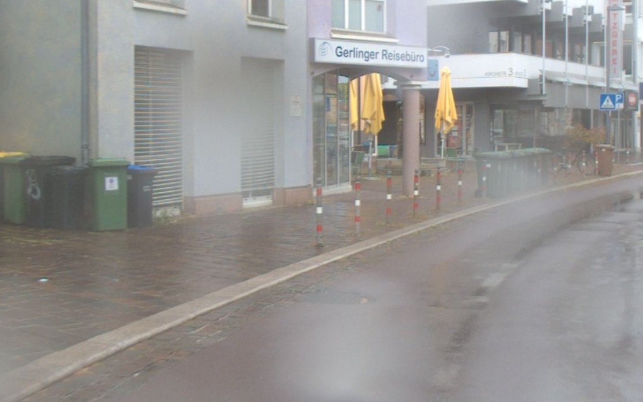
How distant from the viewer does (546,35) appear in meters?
50.5

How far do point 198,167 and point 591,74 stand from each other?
37.0m

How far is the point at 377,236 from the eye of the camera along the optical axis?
15089mm

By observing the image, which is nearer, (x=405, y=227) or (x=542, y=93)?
(x=405, y=227)

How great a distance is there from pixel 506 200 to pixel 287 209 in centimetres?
594

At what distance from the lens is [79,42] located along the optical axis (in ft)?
52.1

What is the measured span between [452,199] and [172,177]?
7.81 metres

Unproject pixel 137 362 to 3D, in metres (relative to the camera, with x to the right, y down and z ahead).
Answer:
(-1.24, 1.04, 6.89)

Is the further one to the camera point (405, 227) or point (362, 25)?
point (362, 25)

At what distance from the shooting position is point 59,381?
6.44 m

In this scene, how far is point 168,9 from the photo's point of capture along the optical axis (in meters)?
16.9

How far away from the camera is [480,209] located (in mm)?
21146

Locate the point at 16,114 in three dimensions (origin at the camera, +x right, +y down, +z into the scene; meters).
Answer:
(-5.18, -1.40, 17.10)

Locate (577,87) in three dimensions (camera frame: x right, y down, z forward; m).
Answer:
(12.09, -5.09, 46.73)

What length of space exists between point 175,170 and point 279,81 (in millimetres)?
3526

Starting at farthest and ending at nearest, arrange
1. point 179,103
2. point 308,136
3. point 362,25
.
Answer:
1. point 362,25
2. point 308,136
3. point 179,103

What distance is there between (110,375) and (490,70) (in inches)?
1473

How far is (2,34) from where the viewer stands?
1733 cm

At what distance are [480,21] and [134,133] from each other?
1199 inches

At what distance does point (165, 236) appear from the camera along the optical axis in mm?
14362

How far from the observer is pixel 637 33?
5543cm

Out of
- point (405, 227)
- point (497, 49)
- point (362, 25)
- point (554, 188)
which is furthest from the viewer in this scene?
point (497, 49)

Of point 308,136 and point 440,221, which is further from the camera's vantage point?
point 308,136
